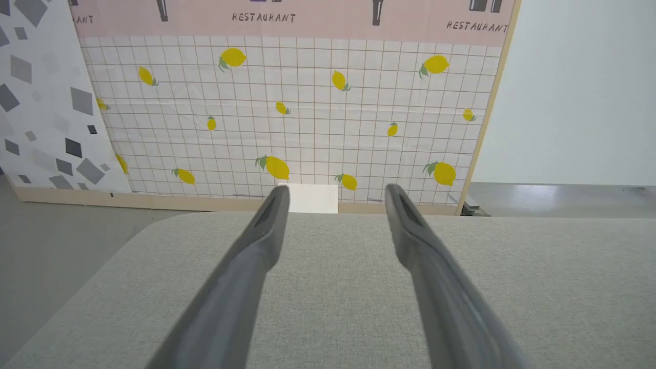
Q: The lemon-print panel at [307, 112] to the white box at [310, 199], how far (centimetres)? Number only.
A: 28.5
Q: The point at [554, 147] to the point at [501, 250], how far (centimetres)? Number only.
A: 103.9
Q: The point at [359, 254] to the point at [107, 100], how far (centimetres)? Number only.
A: 97.2
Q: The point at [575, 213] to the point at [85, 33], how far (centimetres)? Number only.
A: 186.7
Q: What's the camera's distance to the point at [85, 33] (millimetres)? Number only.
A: 712
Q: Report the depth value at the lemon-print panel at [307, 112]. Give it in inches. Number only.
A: 32.0
